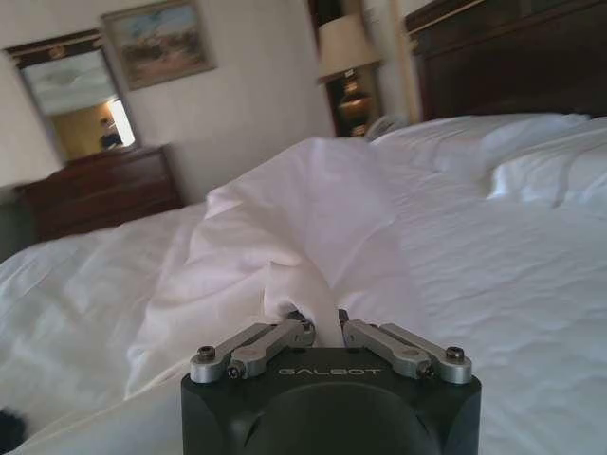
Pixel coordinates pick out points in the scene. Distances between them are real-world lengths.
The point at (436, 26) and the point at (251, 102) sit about 7.0ft from each other.
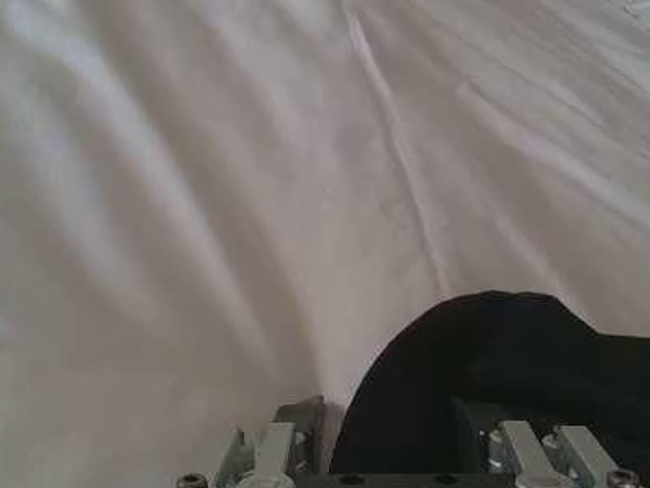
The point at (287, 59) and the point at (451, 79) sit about 0.5ft from each other.
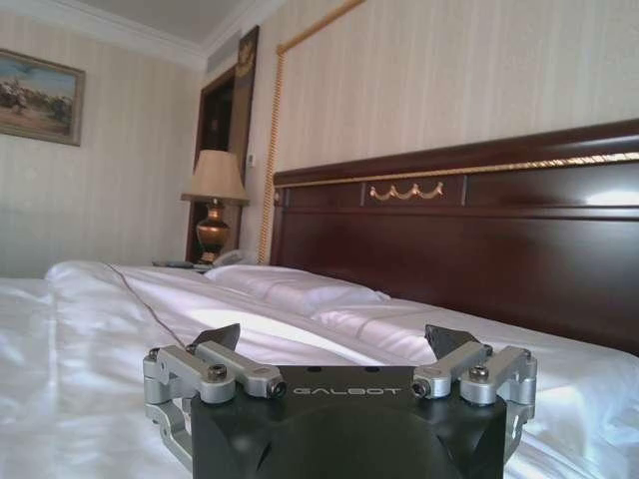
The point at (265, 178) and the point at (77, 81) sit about 6.4ft from each other.
